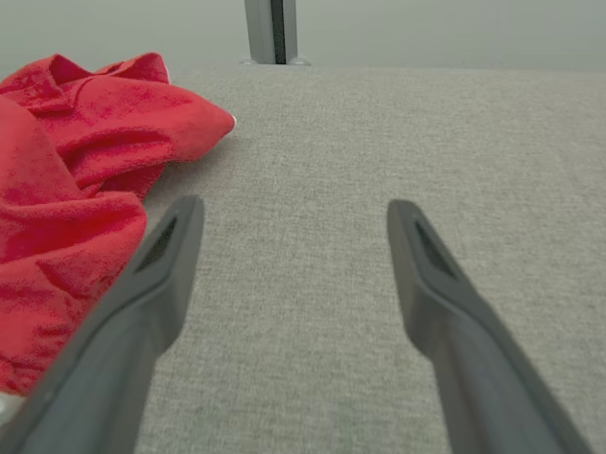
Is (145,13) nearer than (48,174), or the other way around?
(48,174)

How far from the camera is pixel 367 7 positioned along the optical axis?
1.973 ft

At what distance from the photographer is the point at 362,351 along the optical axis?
168 millimetres

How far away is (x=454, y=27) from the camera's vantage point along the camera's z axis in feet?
1.98

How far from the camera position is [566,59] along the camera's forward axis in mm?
611

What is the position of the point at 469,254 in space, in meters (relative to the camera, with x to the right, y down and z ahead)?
(0.070, 0.011, 0.198)

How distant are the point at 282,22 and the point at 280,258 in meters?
0.54

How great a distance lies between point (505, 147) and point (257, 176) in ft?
0.46

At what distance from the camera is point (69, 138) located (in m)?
0.20

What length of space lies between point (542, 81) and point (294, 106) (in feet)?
0.61

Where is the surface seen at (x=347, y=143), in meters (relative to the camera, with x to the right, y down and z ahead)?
(0.025, -0.049, 0.265)

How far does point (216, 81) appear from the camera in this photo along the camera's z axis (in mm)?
342

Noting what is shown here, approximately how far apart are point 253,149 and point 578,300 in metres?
0.17

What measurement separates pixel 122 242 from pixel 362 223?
10.3cm

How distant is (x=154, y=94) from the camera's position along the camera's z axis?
217 mm

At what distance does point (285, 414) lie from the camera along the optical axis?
154 millimetres

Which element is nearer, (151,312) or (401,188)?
(151,312)

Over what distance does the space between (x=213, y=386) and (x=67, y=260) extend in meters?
0.07

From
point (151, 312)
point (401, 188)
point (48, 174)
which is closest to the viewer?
point (151, 312)

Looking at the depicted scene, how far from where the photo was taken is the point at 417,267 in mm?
86

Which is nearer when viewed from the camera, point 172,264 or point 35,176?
point 172,264

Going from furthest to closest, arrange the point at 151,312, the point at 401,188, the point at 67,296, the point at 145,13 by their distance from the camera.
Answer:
the point at 145,13, the point at 401,188, the point at 67,296, the point at 151,312

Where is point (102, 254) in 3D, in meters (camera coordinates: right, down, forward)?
(-0.072, 0.009, 0.166)
